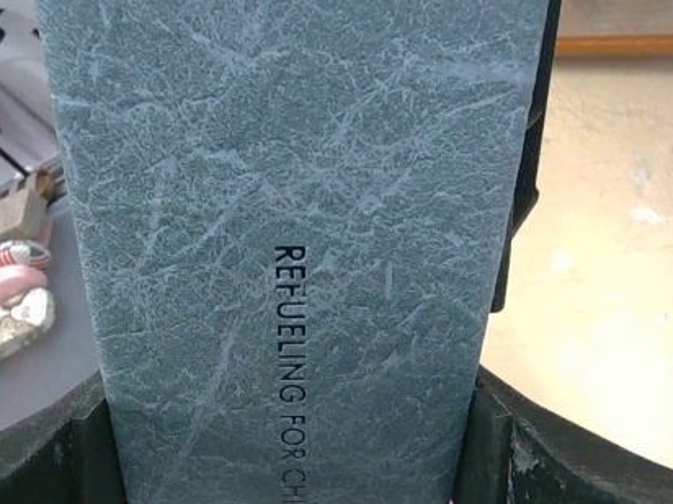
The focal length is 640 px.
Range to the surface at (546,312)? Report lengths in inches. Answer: 19.6 inches.
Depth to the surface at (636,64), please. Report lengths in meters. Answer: 0.581 meters.
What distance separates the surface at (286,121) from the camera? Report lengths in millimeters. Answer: 84 millimeters.
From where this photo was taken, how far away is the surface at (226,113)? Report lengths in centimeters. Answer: 8.3 centimeters.
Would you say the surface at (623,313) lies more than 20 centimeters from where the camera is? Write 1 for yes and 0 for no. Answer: 1
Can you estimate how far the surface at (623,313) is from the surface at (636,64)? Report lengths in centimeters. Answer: 24.1 centimeters.
